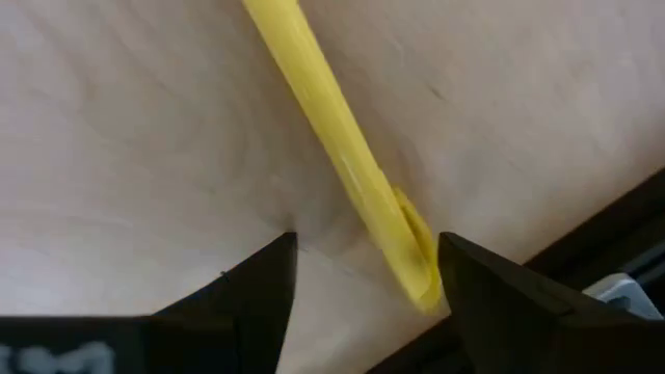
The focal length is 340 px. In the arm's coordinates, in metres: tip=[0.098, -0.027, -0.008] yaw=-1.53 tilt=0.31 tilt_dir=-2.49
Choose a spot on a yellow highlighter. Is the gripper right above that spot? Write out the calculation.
Yellow highlighter: at (398, 229)
Spot straight below the gripper: (363, 237)
Gap right in the image ≈ 0.006 m
Gap up in the image ≈ 0.016 m
Image right, in the arm's axes = (cos(yaw), sin(yaw)) = (cos(-1.53), sin(-1.53)) = (0.041, -0.999)
Image up, in the arm's axes = (-sin(yaw), cos(yaw)) = (0.999, 0.041)
Move = gap right × image right + gap up × image up = 0.006 × (0.041, -0.999) + 0.016 × (0.999, 0.041) = (0.016, -0.005) m
Goal = tip + move = (0.098, -0.027) + (0.016, -0.005) = (0.114, -0.032) m
Distance to move = √(0.016² + (-0.005)²) = 0.017 m
Lined up (within 0.02 m)? 0.017 < 0.02, so yes
